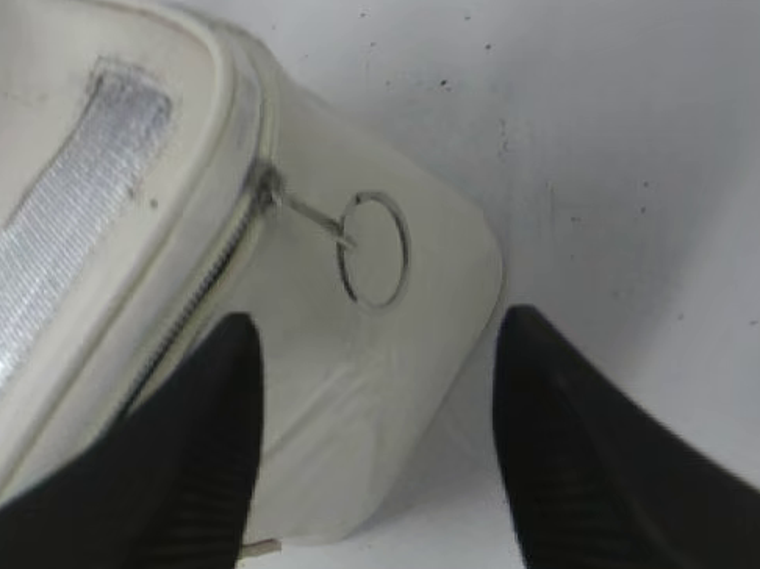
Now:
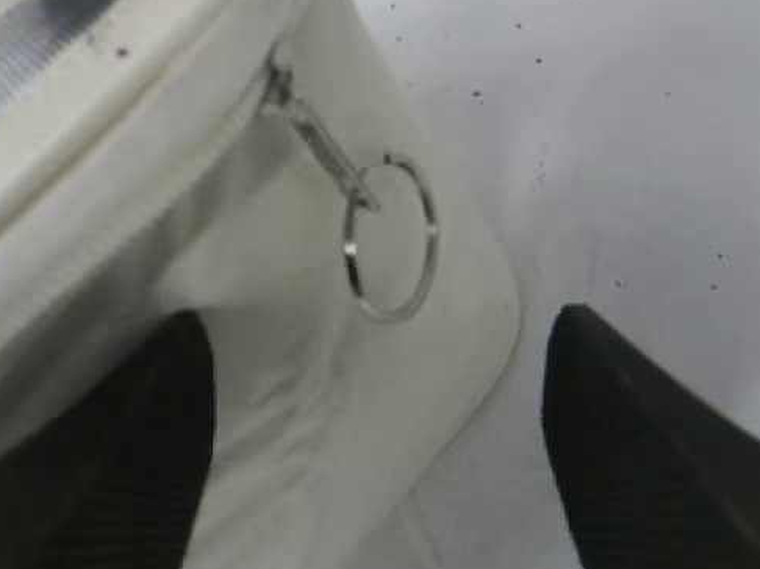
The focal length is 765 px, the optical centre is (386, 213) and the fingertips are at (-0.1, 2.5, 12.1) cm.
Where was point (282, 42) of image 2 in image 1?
[256, 166]
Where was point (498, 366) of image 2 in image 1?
[491, 302]
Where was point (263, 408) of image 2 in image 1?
[309, 397]
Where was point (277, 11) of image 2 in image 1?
[241, 156]
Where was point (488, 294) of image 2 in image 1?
[474, 254]
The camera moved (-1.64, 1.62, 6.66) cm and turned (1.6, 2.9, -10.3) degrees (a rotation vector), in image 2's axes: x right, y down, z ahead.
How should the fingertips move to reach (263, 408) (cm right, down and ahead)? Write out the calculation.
In image 1: (309, 397)
Lens distortion: small, but there's too little parallax to triangulate reliably
Estimated depth ≈ 14.1 cm
Right of the camera = (x - centre x) × depth / focal length = (263 - 386) × 14.1 / 765 = -2.3 cm
Down from the camera = (y - centre y) × depth / focal length = (408 - 213) × 14.1 / 765 = 3.6 cm
From the fingertips = (right, down, depth) - fingertips = (-2.3, 3.6, 14.1) - (-0.1, 2.5, 12.1) = (-2.2, 1.1, 2.0) cm
Between the fingers? maybe
